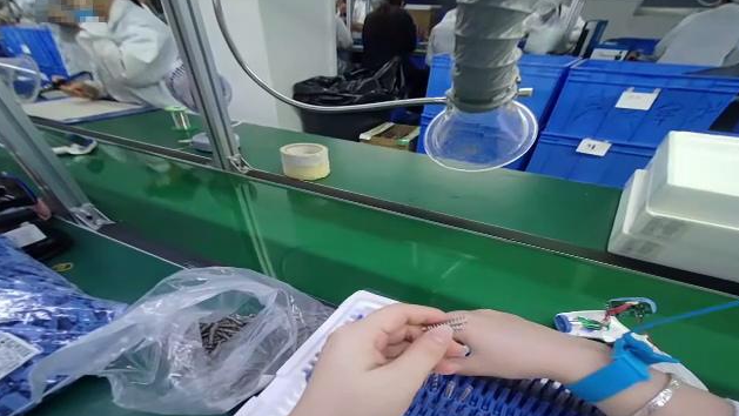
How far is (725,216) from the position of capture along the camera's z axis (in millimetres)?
499

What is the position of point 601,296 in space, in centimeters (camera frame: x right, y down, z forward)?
(43.9, 22.1, 67.2)

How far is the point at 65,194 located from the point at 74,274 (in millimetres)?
172

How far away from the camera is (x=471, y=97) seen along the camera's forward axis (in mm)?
570

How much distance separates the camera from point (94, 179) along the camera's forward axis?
3.569ft

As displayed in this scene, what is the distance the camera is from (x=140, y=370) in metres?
0.278

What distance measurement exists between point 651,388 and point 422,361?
13.9cm

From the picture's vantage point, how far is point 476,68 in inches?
20.39

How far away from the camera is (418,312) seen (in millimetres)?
198

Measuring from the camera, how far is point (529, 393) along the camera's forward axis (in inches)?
10.66

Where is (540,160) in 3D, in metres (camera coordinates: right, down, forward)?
(0.772, -0.253, 1.843)

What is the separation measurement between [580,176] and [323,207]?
1.380 m

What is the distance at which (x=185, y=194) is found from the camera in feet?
5.962

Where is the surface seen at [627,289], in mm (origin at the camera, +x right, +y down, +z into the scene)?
(472, 199, 656)

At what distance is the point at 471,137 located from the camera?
66.4 centimetres
